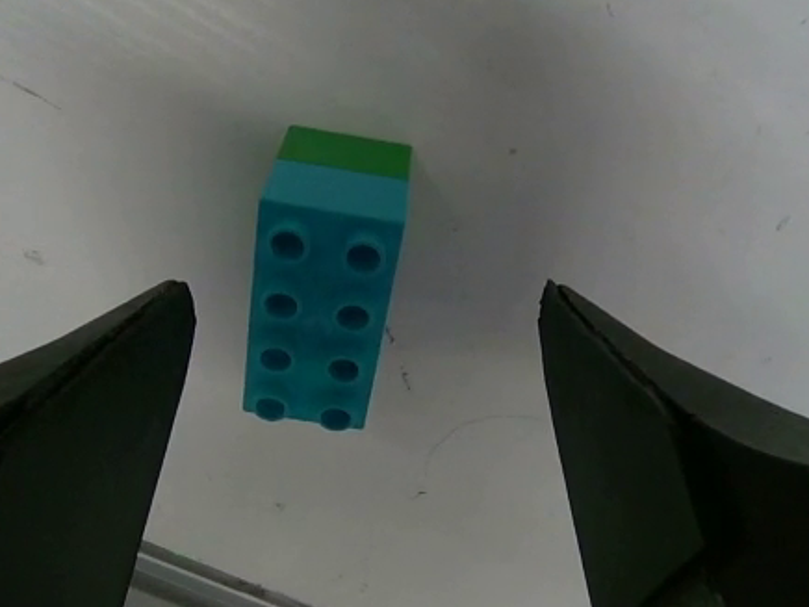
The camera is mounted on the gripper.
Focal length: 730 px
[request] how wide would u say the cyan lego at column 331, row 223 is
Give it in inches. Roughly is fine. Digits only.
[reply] 1
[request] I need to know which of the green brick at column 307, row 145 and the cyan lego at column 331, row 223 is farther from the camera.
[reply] green brick
